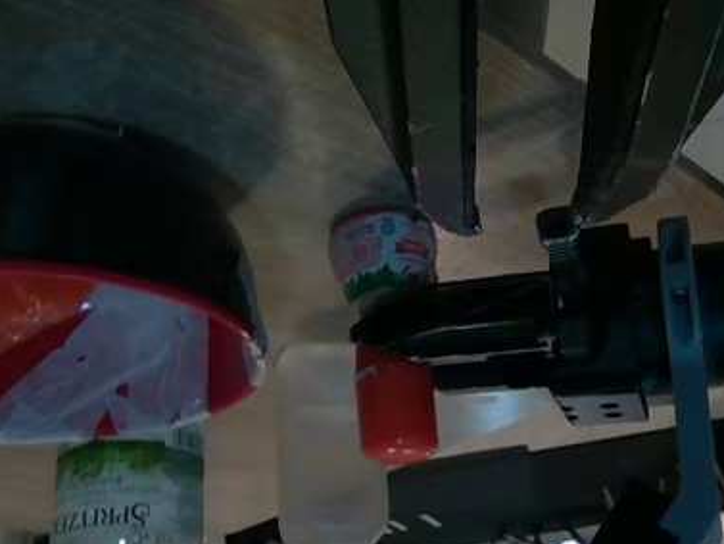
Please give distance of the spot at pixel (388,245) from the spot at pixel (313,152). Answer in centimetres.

4.1 centimetres.

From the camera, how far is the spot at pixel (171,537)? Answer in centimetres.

32.6 centimetres.

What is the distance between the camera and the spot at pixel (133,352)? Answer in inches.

11.9 inches.

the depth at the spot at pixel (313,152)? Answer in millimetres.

260 millimetres.

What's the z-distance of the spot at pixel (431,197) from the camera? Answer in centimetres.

9.4 centimetres.

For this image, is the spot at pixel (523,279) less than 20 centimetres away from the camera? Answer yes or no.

No.

